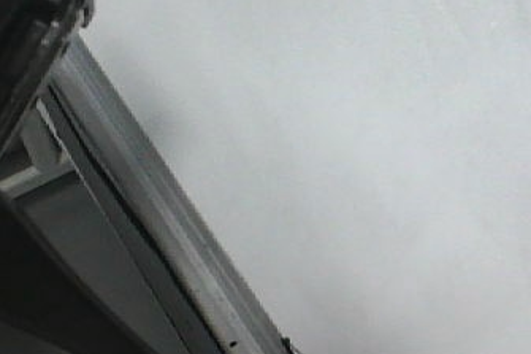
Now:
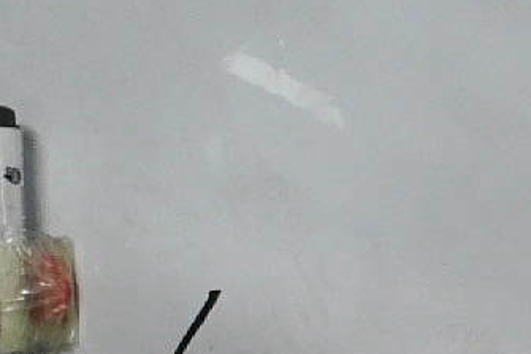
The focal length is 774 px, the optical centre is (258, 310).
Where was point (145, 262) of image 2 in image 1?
[521, 92]
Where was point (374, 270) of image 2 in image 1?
out of view
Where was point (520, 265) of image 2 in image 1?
out of view
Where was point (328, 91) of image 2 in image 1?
out of view
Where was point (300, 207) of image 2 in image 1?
out of view
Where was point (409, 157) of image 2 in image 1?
out of view
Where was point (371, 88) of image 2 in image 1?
out of view
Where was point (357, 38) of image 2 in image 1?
out of view
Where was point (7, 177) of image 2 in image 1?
out of view
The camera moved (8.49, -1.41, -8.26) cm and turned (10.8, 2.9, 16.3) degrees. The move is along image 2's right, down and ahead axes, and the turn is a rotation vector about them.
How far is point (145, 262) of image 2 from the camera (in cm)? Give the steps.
Same point in image 1: (521, 92)
Lens distortion: small
With the camera's turn undone = (521, 92) rotated by (-10.8, -2.9, -16.3) degrees = (421, 188)
Disparity in x = 421 − 145 = 276 px
Pixels from centre = 421 − 258 = 163 px
Depth = (focal length × move right − pixels from centre × move ahead) ÷ disparity = (774 × 8.49 − 163 × (-8.26)) ÷ 276 = (6571.26 − (-1346.38)) ÷ 276 = 7917.64 ÷ 276 = 28.7 cm
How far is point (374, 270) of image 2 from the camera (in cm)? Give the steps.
Same point in image 1: out of view, so can't triangulate
Depth by eye ≈ 23.6 cm
